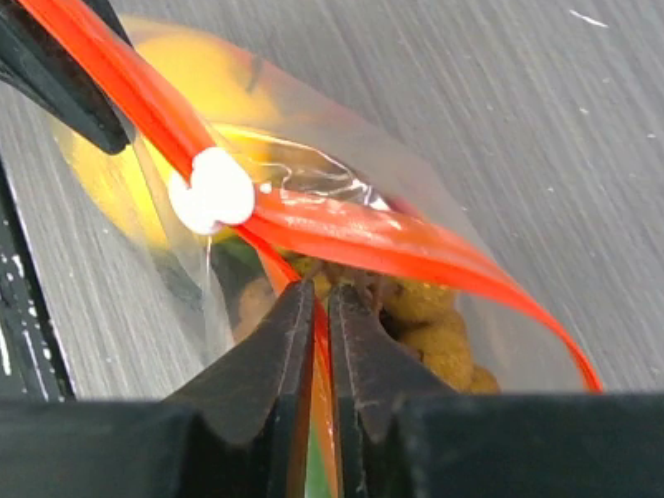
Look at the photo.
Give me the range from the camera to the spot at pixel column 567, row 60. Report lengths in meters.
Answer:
0.40m, roughly.
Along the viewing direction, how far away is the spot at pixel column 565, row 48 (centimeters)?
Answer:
I'd estimate 40cm.
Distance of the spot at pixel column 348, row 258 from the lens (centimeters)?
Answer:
About 13cm.
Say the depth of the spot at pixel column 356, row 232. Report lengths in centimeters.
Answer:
Looks like 13cm.
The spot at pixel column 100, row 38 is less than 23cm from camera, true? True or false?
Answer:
true
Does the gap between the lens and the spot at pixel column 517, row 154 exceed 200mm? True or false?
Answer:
true
